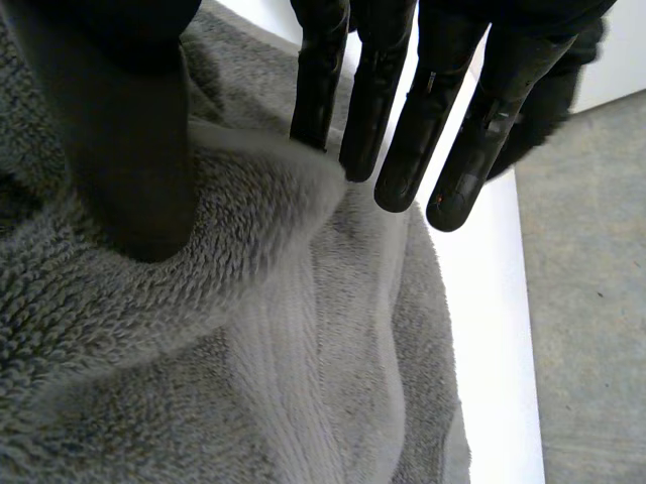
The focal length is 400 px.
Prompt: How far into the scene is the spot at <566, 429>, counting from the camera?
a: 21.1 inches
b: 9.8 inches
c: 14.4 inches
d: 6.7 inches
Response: a

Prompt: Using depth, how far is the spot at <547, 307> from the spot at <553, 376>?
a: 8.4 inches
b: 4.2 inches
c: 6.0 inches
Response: b

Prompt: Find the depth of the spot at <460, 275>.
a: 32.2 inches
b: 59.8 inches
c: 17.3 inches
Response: c

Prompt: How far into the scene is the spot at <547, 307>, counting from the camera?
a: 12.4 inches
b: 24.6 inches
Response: b

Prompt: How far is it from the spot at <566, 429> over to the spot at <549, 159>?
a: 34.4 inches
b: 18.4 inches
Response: b

